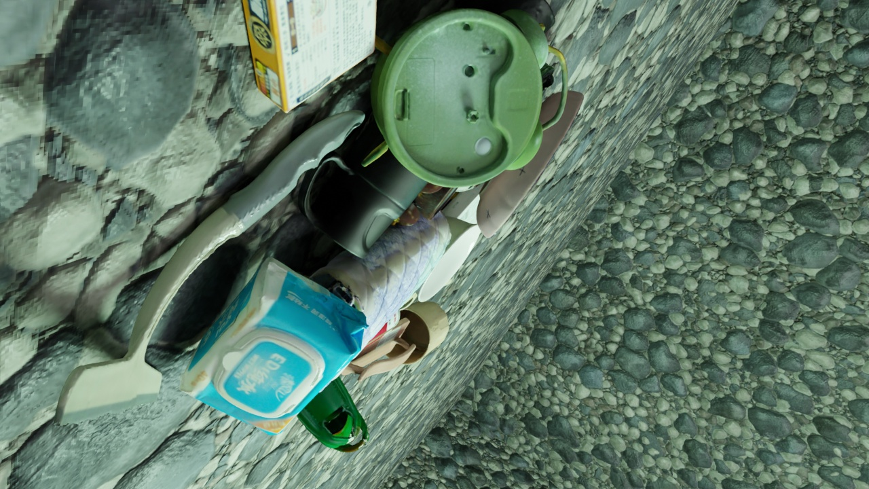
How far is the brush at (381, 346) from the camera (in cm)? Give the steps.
Opposite edges: (342, 375), (409, 320)
Actual span parallel to the image plane ≈ 11.7 cm
Span in pixels = √((409 − 342)² + (375 − 320)²) = 87 px
Focal length ≈ 620 px
Depth = focal length × actual span ÷ span in pixels = 620 × 11.7 ÷ 87 = 83.4 cm
